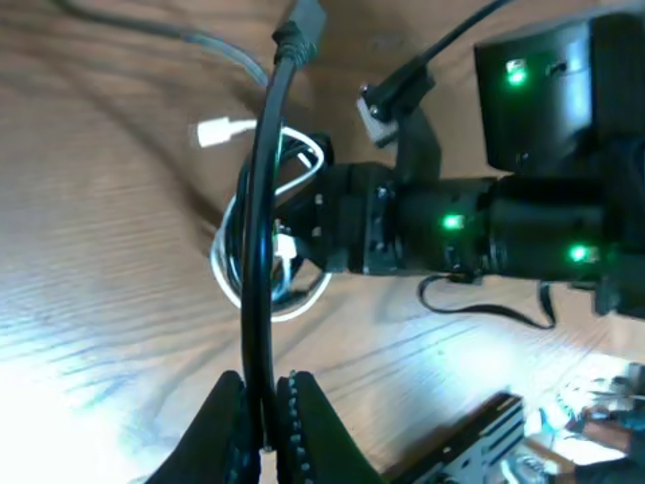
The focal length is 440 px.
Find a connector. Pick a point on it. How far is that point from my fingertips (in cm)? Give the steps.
Where the fingertips would meet: at (265, 397), depth ≈ 9.5 cm
Connector: at (297, 35), depth ≈ 12.8 cm
Forward = object depth - fingertip depth = 12.8 - 9.5 = 3.3 cm
Right of the fingertips ≈ 0.9 cm
Down from the fingertips ≈ -9.5 cm
Straight-line distance = √(forward² + right² + down²) = √(3.3² + 0.9² + (-9.5)²) = 10.1 cm
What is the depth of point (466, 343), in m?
0.514
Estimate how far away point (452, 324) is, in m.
0.494
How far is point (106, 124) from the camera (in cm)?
27.3
